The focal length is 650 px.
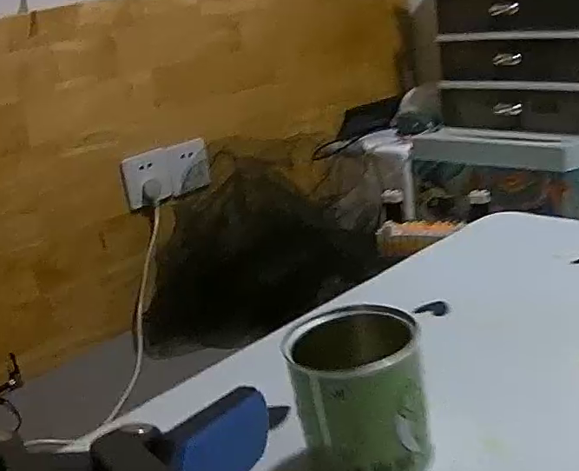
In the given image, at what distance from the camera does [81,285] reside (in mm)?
1020

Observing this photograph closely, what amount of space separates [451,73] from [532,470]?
960mm

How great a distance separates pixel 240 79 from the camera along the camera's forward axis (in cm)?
117.7

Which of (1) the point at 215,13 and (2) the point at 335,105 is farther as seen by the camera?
(2) the point at 335,105

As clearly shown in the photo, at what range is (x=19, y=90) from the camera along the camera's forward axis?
0.92m

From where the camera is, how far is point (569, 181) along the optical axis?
0.96 metres

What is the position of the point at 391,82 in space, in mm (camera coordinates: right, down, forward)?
(226, -348, 1435)

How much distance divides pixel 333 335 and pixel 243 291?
24.73 inches

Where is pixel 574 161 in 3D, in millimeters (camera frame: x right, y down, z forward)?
(453, -122, 961)

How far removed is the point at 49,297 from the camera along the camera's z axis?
3.238ft

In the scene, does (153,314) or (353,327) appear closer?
(353,327)

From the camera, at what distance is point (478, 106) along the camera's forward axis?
1130mm

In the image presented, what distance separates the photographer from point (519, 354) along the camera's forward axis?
431mm

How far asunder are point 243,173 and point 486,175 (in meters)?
0.41

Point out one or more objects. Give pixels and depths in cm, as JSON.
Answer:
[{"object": "green cup", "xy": [359, 399], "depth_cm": 30.7}]

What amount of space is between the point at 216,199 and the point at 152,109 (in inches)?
7.77

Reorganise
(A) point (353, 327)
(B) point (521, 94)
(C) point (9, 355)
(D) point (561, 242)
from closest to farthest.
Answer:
(A) point (353, 327)
(D) point (561, 242)
(C) point (9, 355)
(B) point (521, 94)

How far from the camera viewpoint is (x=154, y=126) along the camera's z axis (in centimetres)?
107.7
